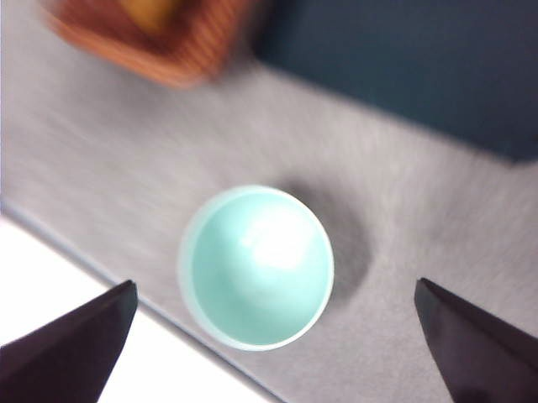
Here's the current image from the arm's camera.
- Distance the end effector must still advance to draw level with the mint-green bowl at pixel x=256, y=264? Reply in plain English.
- The gripper's remaining advance to be level with the mint-green bowl at pixel x=256, y=264 is 19.0cm.
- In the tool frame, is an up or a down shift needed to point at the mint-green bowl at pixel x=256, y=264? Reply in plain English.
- In gripper coordinates, pointing straight at the mint-green bowl at pixel x=256, y=264 requires the gripper to move down.
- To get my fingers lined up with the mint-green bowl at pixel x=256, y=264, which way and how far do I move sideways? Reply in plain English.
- The side-to-side move that centers the gripper on the mint-green bowl at pixel x=256, y=264 is 1.7cm to the left.
